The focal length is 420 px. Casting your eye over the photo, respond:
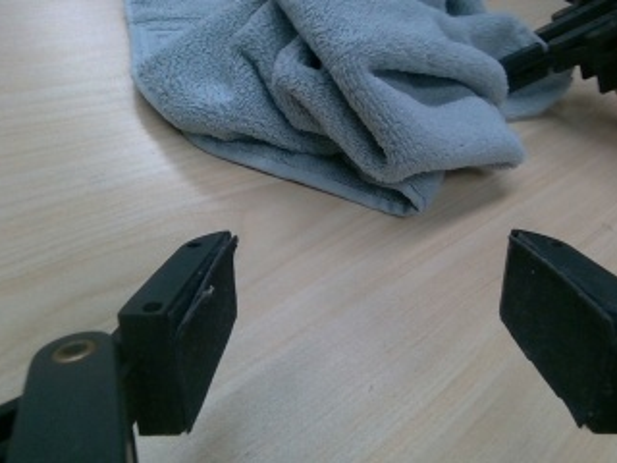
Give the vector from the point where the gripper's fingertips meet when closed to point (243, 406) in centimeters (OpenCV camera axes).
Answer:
(-3.7, 5.1, 2.8)

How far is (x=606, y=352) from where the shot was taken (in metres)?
0.066

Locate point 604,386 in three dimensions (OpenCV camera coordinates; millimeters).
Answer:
(50, 26, 67)

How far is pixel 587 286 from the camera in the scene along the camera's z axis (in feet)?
0.238

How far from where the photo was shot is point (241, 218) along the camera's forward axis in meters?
0.194

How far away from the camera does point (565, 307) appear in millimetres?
76

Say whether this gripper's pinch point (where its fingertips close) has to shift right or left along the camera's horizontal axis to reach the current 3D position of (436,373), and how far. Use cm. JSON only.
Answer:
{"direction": "right", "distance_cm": 3.4}

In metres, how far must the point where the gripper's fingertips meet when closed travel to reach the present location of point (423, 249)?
0.095

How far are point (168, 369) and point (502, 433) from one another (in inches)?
5.15

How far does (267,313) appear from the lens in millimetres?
164

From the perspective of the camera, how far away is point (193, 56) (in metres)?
0.216

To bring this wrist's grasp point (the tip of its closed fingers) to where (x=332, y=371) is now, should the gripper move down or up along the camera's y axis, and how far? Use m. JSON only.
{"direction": "down", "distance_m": 0.044}

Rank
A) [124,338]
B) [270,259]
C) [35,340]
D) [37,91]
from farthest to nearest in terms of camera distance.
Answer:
[37,91], [270,259], [35,340], [124,338]

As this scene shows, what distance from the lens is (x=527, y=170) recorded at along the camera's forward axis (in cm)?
25.9

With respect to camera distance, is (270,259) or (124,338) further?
(270,259)

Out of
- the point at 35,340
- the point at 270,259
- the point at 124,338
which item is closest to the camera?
the point at 124,338

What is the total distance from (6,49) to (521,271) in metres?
0.295

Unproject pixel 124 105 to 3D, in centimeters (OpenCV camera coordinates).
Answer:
(-10.0, -6.9, 23.3)

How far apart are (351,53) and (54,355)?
0.513 ft

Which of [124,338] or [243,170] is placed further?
[243,170]

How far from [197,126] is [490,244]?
160 millimetres

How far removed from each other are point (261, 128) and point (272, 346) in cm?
11.0

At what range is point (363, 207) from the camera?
0.695 ft

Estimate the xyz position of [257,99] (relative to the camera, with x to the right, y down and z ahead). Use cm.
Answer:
(-2.5, -6.6, 21.1)

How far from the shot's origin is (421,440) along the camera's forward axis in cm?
14.1

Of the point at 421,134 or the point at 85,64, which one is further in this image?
the point at 85,64

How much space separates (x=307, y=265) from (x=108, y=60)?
18.6 cm
